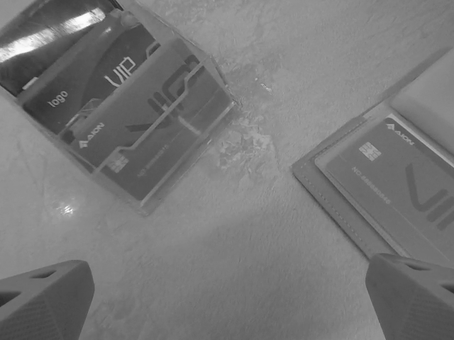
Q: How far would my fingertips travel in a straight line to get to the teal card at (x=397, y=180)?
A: ~11.9 cm
